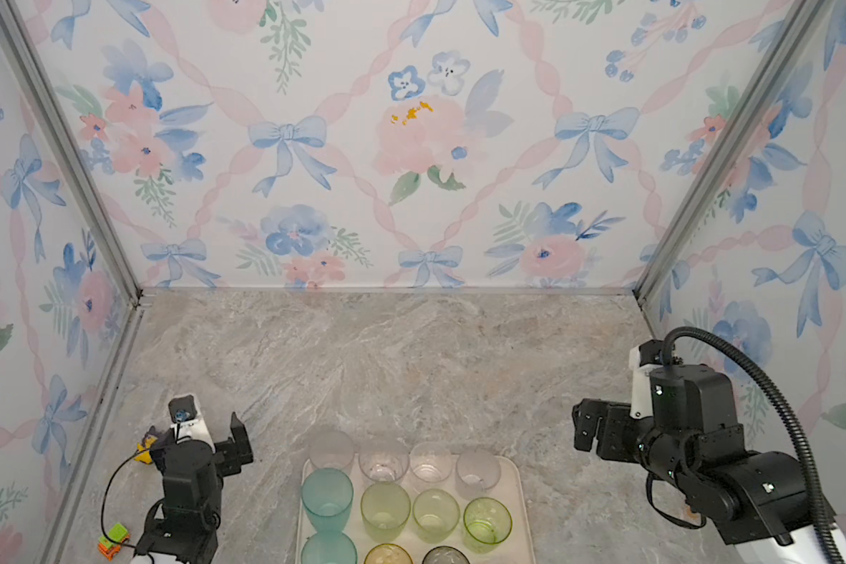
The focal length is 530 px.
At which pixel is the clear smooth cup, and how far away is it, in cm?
(387, 459), 90.9 cm
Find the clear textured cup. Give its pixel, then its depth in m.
(335, 451), 0.947 m
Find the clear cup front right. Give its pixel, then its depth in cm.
(515, 428), 102.1 cm
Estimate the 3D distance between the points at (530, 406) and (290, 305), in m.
0.567
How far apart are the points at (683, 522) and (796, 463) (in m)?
0.136
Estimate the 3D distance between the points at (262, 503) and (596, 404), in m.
0.565
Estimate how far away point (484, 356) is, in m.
1.137
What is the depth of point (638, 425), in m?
0.615
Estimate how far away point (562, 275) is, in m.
1.270
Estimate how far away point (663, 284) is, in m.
1.232
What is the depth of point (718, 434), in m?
0.502
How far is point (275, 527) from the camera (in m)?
0.893
